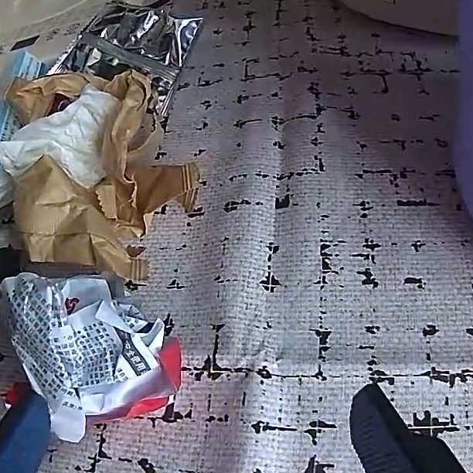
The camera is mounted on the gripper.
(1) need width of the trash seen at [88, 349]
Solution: Around 4.7 centimetres across.
